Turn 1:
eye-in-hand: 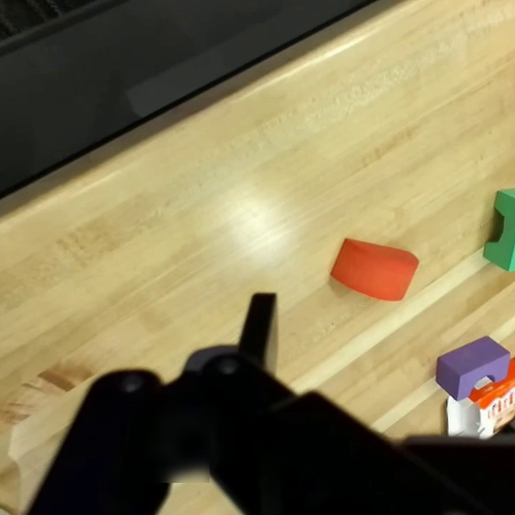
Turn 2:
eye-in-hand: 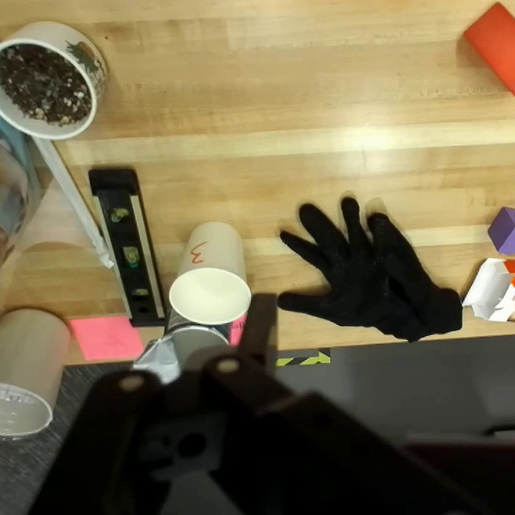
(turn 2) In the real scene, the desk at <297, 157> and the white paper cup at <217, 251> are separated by 5 inches, point to point.
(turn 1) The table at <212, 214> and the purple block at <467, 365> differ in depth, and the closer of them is the table.
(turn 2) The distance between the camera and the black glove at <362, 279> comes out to 23 inches.
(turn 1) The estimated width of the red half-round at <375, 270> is 2 inches.
